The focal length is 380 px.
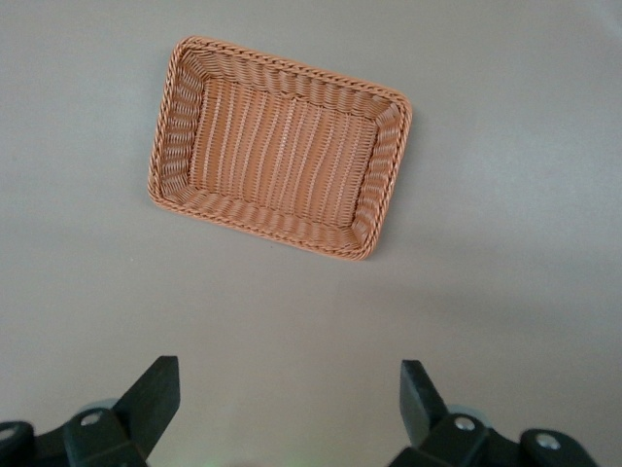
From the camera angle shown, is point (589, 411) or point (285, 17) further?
point (589, 411)

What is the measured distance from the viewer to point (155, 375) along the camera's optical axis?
0.132m

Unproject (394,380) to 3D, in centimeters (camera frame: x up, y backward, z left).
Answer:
(-24.4, -63.9, -13.6)

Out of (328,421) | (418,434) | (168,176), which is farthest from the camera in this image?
(328,421)

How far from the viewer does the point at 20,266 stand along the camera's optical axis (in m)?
0.635

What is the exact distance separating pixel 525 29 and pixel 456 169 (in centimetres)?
22.1

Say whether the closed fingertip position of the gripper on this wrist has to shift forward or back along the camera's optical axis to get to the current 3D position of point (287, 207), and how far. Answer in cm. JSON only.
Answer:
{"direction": "forward", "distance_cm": 43.5}

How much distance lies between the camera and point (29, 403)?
0.675 metres

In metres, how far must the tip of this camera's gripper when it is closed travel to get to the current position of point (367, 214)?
0.419

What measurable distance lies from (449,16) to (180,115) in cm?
42.2

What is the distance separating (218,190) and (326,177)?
0.173 m

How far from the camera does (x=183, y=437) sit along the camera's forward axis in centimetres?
67.4

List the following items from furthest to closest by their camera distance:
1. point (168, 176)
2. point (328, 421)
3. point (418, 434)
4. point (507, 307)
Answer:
1. point (328, 421)
2. point (507, 307)
3. point (168, 176)
4. point (418, 434)

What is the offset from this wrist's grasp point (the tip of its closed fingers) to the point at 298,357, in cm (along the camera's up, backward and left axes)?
(-14.1, -47.6, 1.6)

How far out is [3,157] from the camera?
1.992 feet

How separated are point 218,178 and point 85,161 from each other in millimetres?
220

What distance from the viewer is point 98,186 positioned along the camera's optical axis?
23.97 inches

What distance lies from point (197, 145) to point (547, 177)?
546 millimetres

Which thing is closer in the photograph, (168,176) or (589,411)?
(168,176)

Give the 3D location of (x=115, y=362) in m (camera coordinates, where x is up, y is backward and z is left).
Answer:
(-0.219, -0.656, 0.349)

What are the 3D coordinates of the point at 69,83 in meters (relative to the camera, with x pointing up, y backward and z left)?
(0.242, -0.585, 0.383)

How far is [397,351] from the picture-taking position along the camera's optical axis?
631 mm

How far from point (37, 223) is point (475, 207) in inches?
28.19

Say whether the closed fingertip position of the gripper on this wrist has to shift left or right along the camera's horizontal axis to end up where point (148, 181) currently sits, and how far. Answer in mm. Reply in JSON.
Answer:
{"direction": "left", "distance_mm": 231}

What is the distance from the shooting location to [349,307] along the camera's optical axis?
62.3 cm

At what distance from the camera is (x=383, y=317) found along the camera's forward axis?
0.622 m

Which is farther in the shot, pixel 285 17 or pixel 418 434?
pixel 285 17
